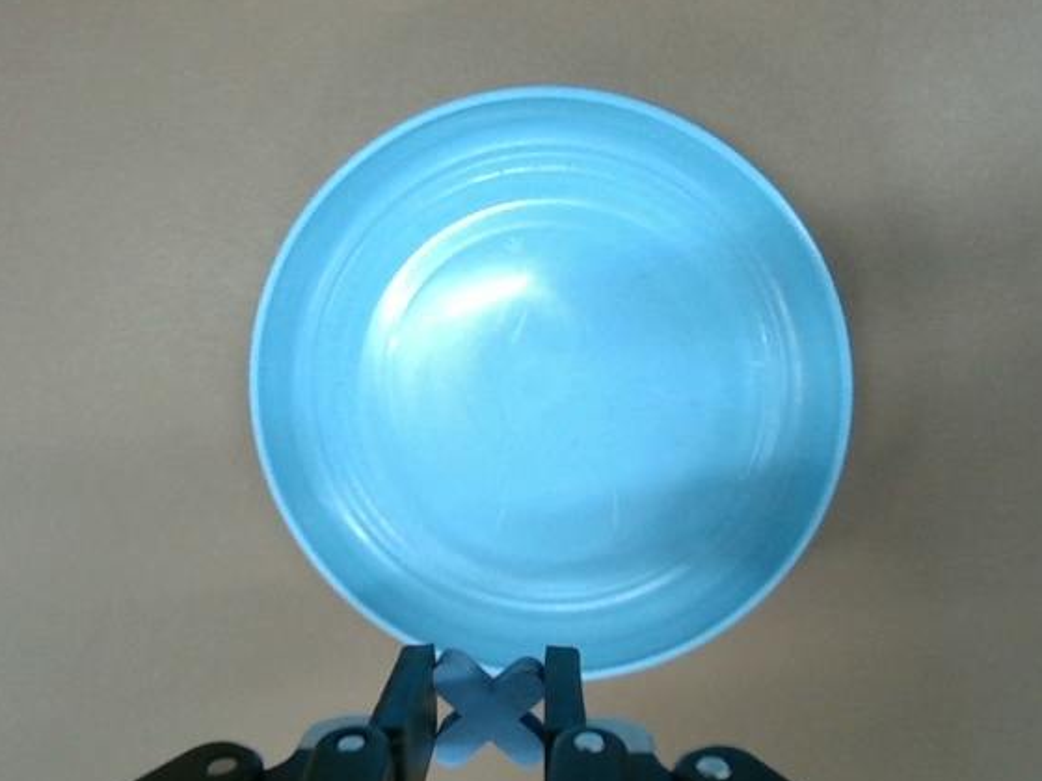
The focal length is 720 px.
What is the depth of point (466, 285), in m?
0.25
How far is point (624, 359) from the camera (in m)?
0.25
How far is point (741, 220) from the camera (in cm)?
22.7
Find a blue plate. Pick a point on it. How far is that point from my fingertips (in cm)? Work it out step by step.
Where the fingertips would meet: at (487, 715), depth ≈ 16.4 cm
Blue plate: at (553, 380), depth ≈ 25.9 cm
Ahead = object depth - fingertip depth = 25.9 - 16.4 = 9.5 cm
Right of the fingertips ≈ 1.8 cm
Down from the fingertips ≈ -8.5 cm
Total distance = √(ahead² + right² + down²) = √(9.5² + 1.8² + (-8.5)²) = 12.9 cm
